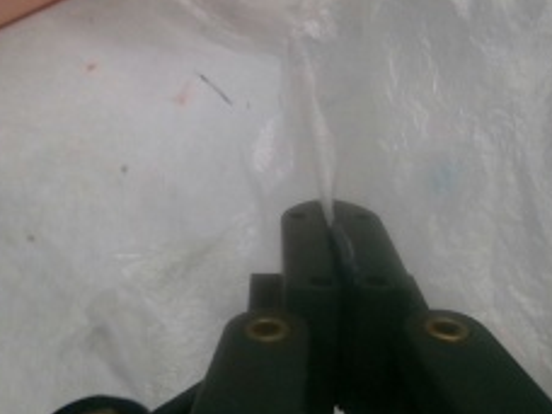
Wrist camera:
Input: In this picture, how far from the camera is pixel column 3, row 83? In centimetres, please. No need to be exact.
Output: 21
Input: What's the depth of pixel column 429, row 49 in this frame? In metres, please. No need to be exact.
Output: 0.20
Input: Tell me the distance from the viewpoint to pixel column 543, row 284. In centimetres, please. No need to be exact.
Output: 12
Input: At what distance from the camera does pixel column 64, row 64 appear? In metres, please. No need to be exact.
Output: 0.21
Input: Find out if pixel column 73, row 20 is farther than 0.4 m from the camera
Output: No.
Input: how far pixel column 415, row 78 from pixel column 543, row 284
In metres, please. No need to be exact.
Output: 0.09
